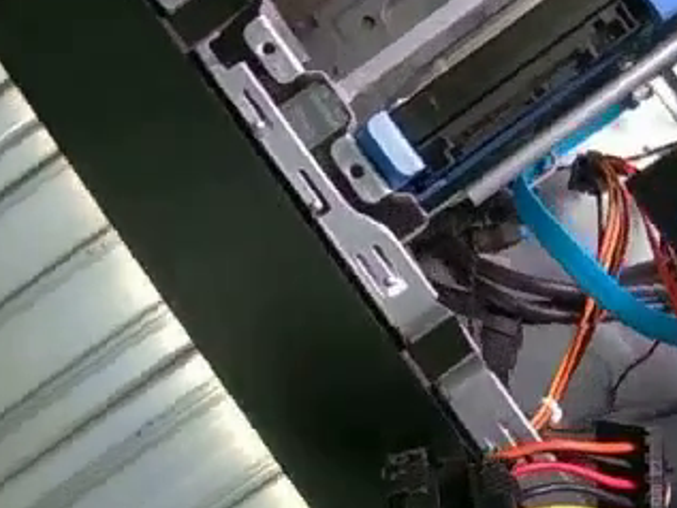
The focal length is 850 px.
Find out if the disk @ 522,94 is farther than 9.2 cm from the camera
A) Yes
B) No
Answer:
A)
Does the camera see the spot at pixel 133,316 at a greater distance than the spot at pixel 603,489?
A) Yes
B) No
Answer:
A)
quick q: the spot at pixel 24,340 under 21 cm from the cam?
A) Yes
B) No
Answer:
B)
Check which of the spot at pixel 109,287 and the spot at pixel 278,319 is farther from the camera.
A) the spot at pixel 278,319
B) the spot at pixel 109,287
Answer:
B)
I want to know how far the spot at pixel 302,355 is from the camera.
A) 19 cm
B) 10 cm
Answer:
A)
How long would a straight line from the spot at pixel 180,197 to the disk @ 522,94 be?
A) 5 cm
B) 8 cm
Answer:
B)
